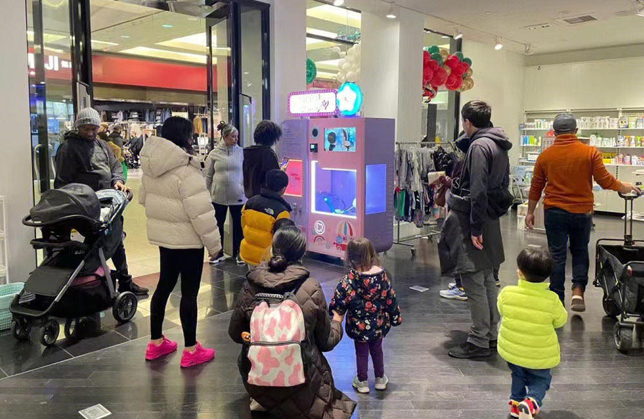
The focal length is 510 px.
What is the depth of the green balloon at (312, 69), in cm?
748.0
